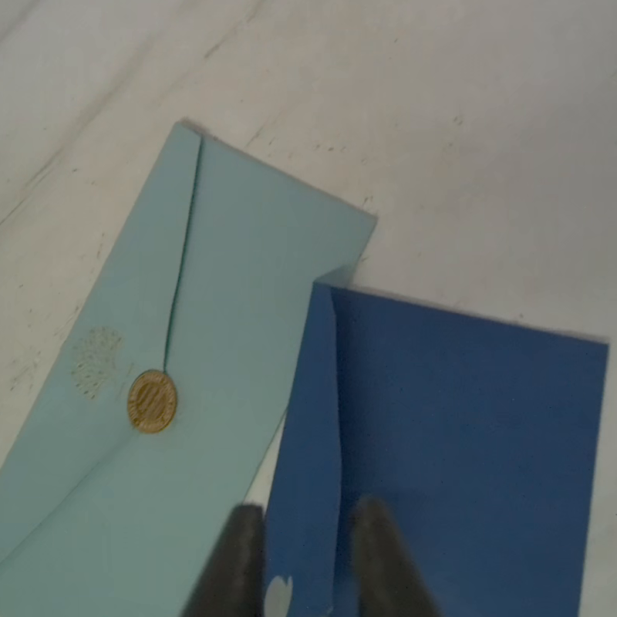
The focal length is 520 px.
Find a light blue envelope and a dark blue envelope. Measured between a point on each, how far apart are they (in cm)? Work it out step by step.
Light blue envelope: at (98, 523), depth ≈ 22.7 cm
Dark blue envelope: at (443, 413), depth ≈ 19.4 cm
Gap in the image plane ≈ 15.3 cm
Depth gap = 22.7 − 19.4 = 3.3 cm
Distance = √(gap in the image plane² + depth gap²) = √(15.3² + 3.3²) = 15.7 cm
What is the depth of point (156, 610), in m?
0.21
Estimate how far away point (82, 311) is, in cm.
25.3
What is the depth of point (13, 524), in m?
0.24
